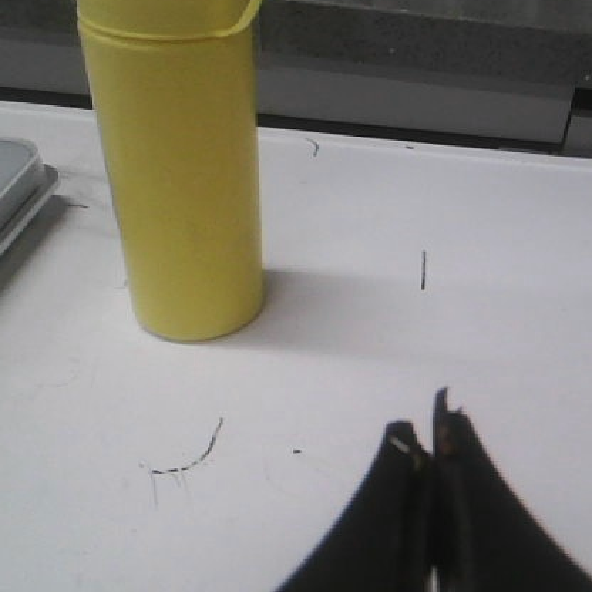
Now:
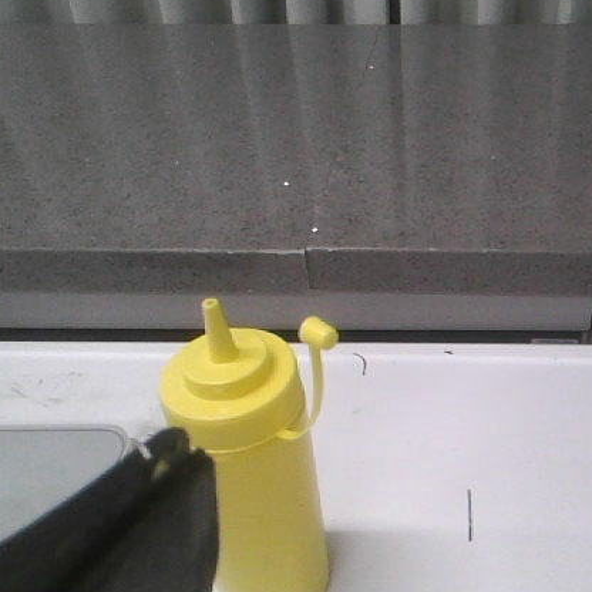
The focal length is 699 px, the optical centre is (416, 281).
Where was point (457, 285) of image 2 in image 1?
[427, 62]
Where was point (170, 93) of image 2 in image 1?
out of view
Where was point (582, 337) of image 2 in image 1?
[553, 150]
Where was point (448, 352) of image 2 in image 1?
[409, 147]
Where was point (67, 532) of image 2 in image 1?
on the gripper
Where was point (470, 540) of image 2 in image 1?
[422, 288]
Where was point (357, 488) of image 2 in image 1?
[300, 240]
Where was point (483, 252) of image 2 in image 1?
[459, 20]
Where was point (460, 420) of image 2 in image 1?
[418, 198]
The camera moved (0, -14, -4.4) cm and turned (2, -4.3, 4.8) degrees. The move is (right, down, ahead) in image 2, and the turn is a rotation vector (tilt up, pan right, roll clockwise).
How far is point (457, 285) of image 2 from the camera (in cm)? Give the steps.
In image 1: (427, 62)
Lens distortion: small
With the camera's turn undone = (427, 62) rotated by (-2, 4.3, -4.8) degrees = (462, 86)
Disparity in y = 86 − 285 = -199 px
Pixels from centre = 86 − 281 = -195 px
Depth = (focal length × move down − pixels from centre × move ahead) ÷ disparity = (699 × (-14) − (-195) × (-4.4)) ÷ (-199) = (-9786 − 858) ÷ (-199) = -10644 ÷ (-199) = 53.5 cm
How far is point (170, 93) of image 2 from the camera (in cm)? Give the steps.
In image 1: out of view, so can't triangulate
Depth ≈ 79.6 cm
